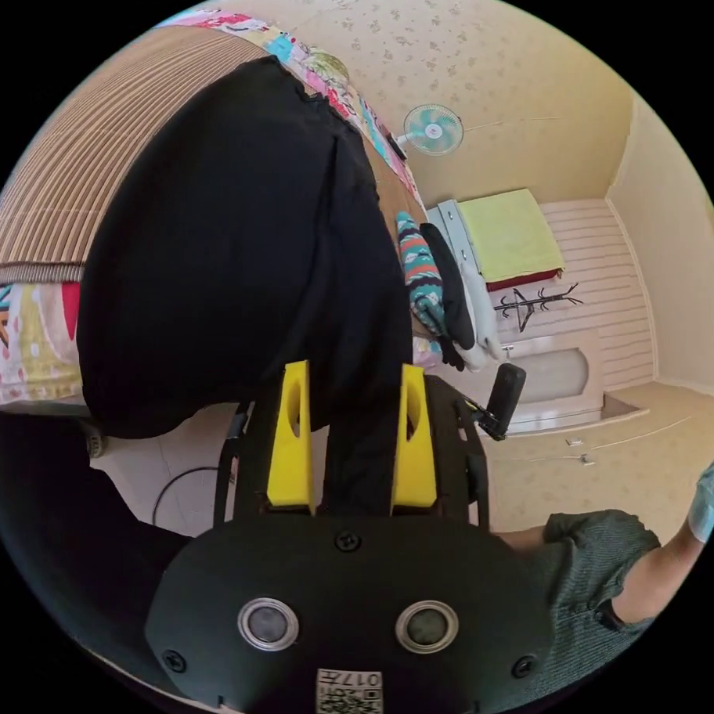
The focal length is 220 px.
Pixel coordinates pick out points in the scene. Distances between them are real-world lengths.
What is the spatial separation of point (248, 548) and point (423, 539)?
46 mm

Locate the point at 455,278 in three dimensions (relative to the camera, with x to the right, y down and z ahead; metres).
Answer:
(0.346, -0.282, 0.712)

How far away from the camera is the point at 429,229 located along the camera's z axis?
0.768 metres

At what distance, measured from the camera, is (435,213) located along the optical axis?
2.495 m

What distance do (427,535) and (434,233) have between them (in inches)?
36.69

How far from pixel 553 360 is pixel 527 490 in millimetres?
2134

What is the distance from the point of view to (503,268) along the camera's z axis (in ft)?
7.302

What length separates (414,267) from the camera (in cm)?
72.5

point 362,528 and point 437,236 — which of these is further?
point 437,236

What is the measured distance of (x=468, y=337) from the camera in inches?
31.36

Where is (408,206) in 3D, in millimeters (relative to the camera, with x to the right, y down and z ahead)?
(284, -848, 1058)

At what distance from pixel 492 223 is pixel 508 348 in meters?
1.661

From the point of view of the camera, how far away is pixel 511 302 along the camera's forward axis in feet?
7.898

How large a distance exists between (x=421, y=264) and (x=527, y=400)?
9.502 ft

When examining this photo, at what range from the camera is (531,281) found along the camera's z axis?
7.415 ft

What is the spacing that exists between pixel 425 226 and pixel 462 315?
390mm

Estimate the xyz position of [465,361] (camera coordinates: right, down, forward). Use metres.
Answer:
(0.542, 0.016, 1.024)

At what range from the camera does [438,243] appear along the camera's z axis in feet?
2.439

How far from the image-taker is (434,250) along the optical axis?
740 millimetres
